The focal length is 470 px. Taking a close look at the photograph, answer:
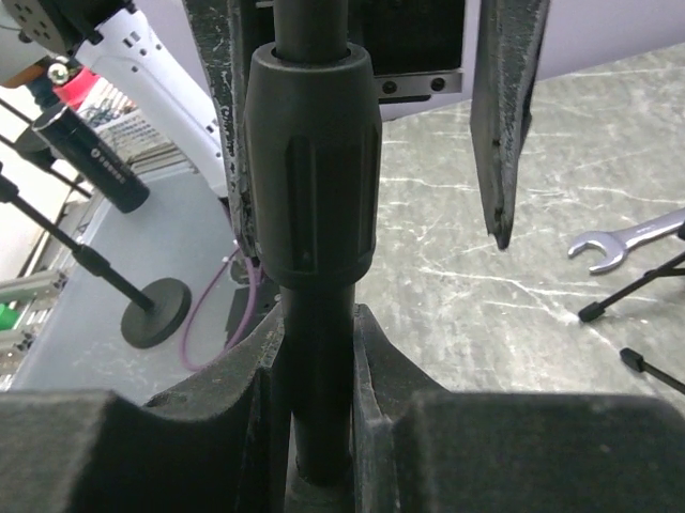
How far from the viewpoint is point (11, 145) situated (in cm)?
199.6

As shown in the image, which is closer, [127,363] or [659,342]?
[659,342]

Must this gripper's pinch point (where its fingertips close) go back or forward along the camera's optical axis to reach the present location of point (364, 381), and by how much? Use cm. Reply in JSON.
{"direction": "back", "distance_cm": 6.7}

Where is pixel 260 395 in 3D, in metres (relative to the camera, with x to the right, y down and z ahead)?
(-0.014, 0.024, 0.079)

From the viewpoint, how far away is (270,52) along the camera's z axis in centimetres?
7.8

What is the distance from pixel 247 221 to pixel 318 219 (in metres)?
0.064

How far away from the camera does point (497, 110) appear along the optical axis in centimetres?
13.5

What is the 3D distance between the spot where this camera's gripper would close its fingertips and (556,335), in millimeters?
355

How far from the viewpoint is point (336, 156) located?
76 millimetres

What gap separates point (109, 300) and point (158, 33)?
41.7 cm

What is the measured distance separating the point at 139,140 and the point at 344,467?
3.380 ft

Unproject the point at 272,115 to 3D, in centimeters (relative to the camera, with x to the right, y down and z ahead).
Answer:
(-1.1, -2.3, 7.5)

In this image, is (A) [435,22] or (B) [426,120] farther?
(B) [426,120]

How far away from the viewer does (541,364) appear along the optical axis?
422mm

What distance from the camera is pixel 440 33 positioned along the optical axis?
187mm

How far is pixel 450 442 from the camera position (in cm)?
3.1

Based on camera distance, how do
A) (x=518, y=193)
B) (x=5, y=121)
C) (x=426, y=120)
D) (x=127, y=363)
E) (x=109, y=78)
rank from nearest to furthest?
(x=109, y=78), (x=518, y=193), (x=127, y=363), (x=426, y=120), (x=5, y=121)

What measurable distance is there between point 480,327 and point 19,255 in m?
2.456

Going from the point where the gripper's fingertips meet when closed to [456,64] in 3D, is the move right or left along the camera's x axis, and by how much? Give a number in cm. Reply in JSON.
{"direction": "right", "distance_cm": 5.5}

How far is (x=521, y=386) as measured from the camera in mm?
416

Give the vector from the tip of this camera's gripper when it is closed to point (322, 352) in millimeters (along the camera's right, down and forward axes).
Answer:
(1, 3, -47)

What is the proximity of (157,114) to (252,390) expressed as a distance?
0.448 meters

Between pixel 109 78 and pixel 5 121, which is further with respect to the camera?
pixel 5 121

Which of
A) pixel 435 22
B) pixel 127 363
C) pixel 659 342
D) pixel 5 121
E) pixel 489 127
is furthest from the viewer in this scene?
pixel 5 121

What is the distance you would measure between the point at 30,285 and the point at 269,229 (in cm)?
90.4

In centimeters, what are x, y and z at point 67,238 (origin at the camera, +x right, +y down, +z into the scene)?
(-31.9, -2.1, 53.6)

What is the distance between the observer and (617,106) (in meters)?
0.581
